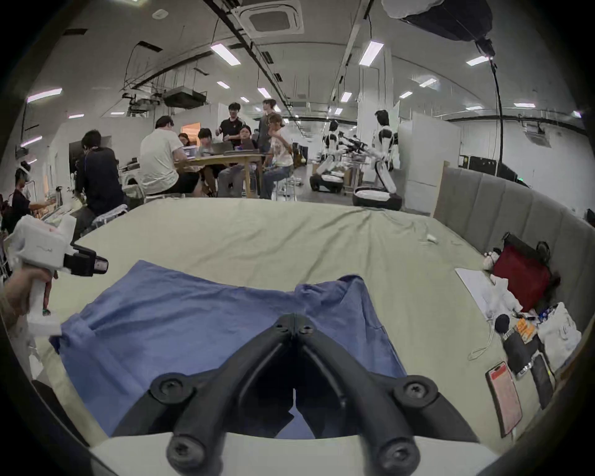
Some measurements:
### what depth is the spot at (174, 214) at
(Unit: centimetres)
75.4 cm.

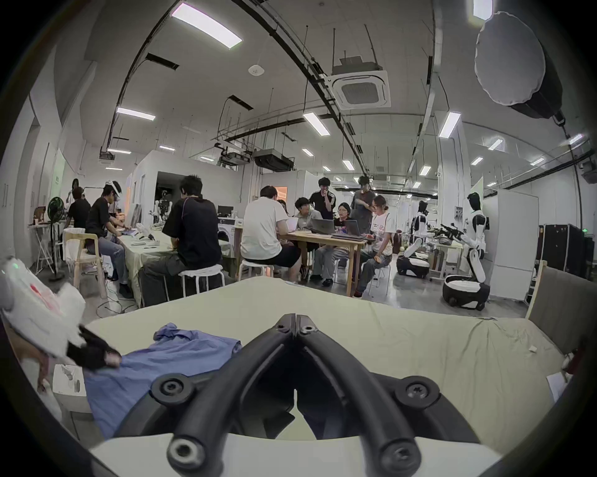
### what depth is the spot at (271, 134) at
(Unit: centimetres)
706.6 cm.

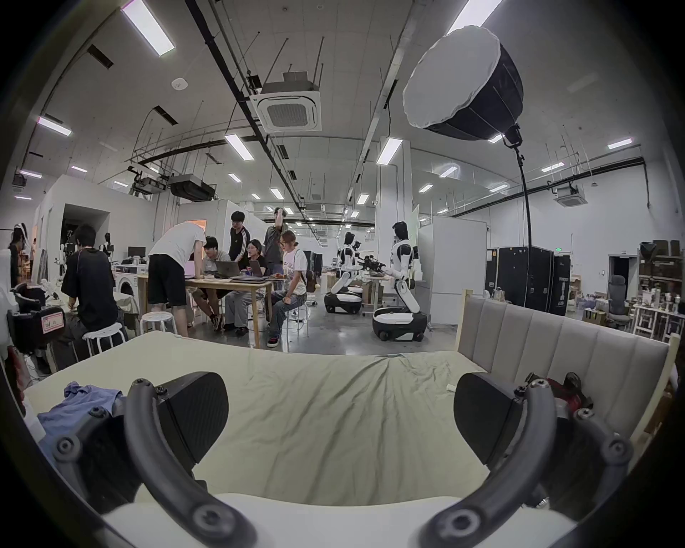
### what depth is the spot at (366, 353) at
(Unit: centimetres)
211.0 cm.

